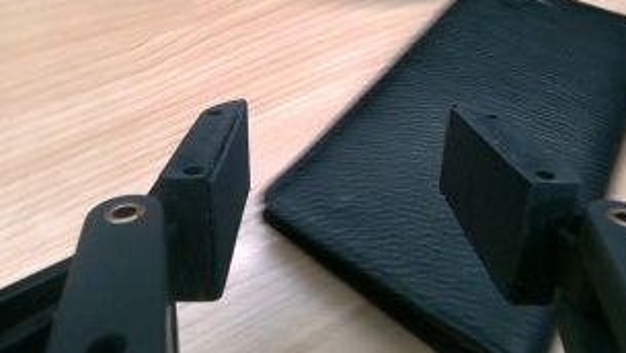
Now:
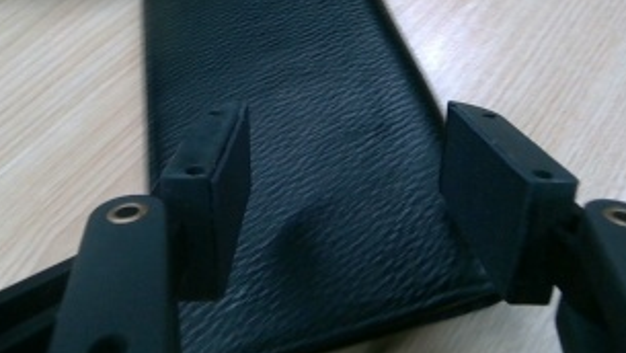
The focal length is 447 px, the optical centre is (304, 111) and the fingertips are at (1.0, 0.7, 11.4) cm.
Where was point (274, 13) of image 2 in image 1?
[530, 78]
